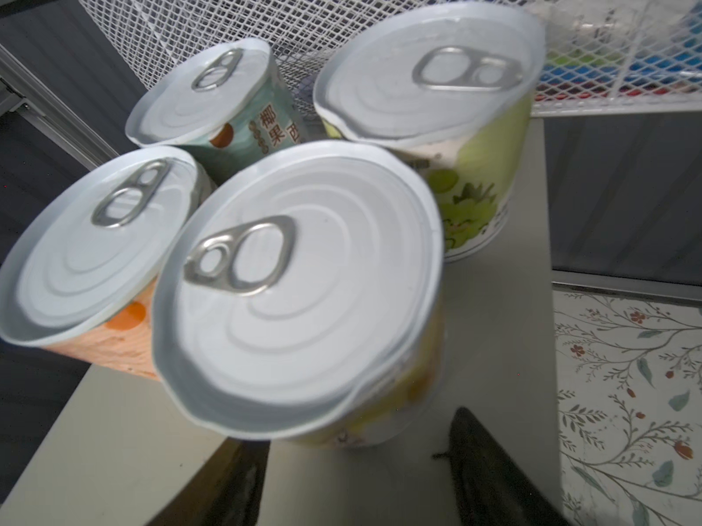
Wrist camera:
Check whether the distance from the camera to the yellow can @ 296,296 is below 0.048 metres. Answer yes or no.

no

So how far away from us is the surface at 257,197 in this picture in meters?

Close to 0.090 metres.

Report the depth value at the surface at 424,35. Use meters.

The depth is 0.107 metres.

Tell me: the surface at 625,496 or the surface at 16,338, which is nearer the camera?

That's the surface at 16,338.

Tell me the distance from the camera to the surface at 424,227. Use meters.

It's 0.068 metres away.

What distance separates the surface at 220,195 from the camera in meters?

I'd say 0.093 metres.

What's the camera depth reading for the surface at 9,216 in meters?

About 0.499 metres.

